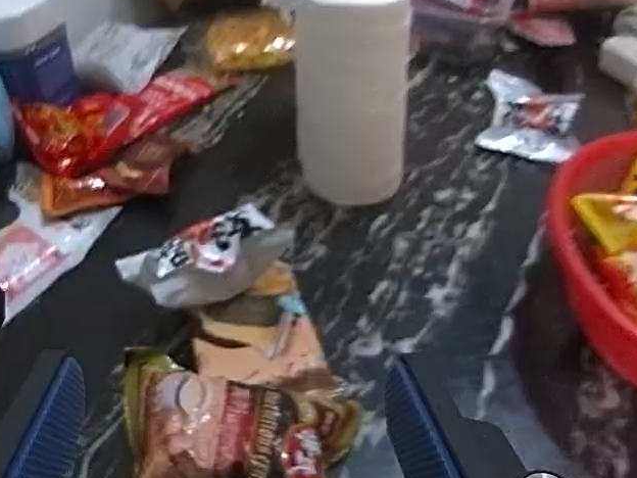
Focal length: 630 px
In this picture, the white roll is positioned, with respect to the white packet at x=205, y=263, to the right.
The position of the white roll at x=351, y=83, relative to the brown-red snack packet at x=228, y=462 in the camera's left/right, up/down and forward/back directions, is 2.6 in to the right, 6.0 in up and 5.0 in forward.
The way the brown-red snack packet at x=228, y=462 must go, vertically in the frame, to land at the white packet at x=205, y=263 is up.
